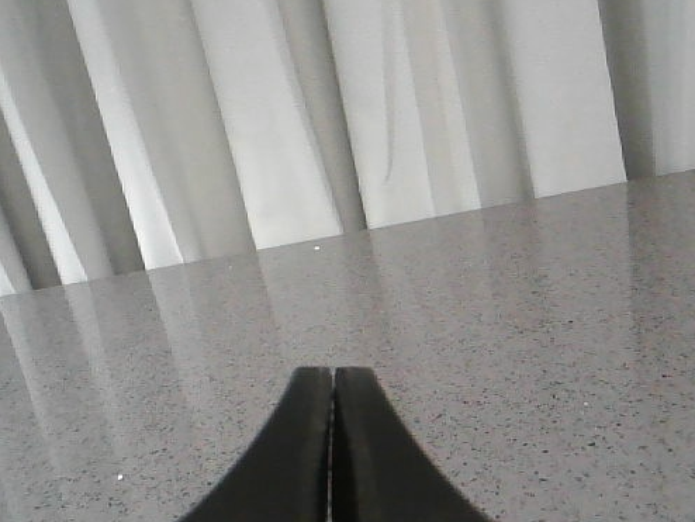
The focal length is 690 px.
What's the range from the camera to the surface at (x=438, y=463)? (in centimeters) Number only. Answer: 33.8
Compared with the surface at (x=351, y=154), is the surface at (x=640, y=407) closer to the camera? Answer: yes
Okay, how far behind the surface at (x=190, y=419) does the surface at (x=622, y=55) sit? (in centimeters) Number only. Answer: 28.4
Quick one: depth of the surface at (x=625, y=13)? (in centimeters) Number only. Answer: 70.4
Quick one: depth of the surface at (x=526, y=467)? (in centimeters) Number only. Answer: 32.1
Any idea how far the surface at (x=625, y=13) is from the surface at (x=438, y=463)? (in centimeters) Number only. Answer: 55.6
